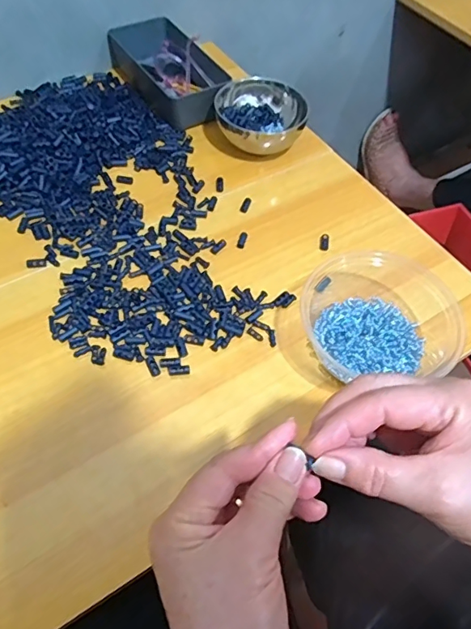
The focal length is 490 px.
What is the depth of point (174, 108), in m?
0.62
